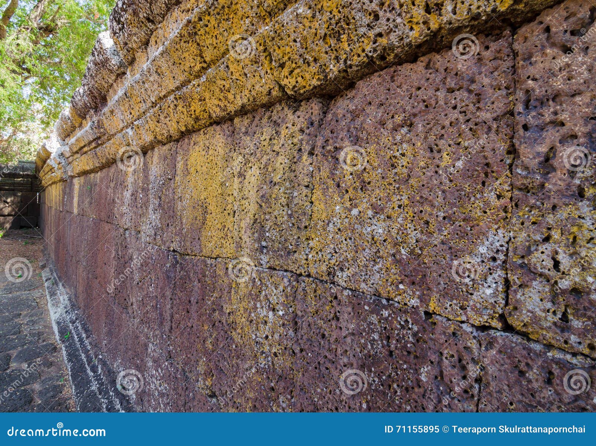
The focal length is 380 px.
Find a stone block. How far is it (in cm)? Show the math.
Location: (421, 184)
Opposite edges: (400, 301), (445, 50)
Size in the image = √((445 − 400)² + (301 − 50)²) = 255 px
True size ≈ 48.0 cm
Distance from the camera = focal length × true size ÷ size in the image = 380 × 48.0 ÷ 255 = 71.5 cm
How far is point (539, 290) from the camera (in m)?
0.605
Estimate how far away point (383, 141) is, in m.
0.782
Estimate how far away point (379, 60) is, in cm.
78.4
